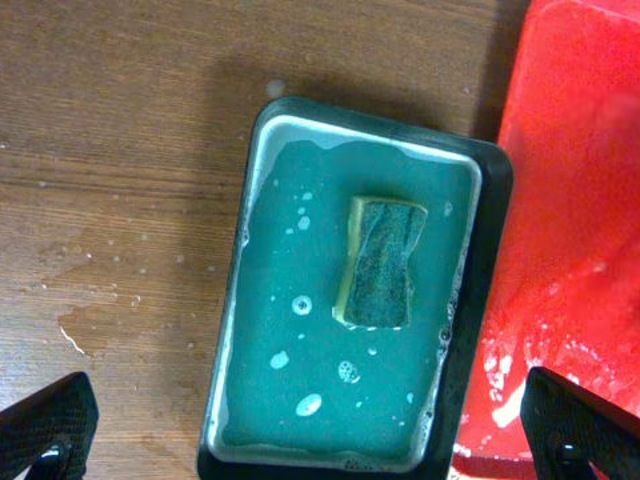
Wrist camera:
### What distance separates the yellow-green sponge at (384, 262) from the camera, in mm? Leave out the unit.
316

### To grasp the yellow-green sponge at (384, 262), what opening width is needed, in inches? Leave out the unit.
1.8

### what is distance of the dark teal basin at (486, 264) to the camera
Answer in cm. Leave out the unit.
33.0

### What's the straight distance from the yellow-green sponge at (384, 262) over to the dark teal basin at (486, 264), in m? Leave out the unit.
0.081

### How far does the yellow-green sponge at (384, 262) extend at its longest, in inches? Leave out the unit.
3.7

